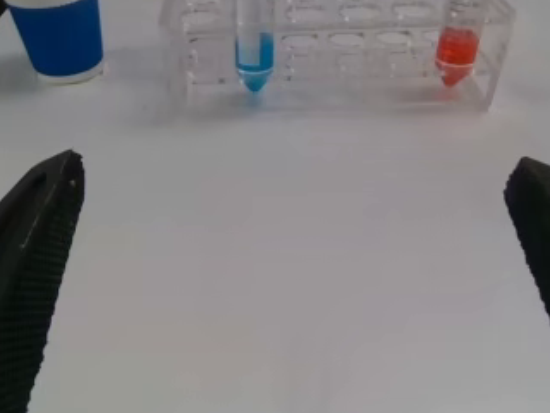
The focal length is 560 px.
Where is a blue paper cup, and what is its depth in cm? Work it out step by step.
Pixel: (67, 7)
Edge pixels: (14, 17), (98, 11)
Apparent size = sqrt((98 - 14)**2 + (17 - 11)**2) = 84 px
Physical size ~ 6.2 cm
Depth = focal length * physical size / apparent size = 560 * 6.2 / 84 = 41.3 cm
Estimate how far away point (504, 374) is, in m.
0.249
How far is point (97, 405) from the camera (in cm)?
24.4
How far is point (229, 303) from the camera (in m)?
0.285
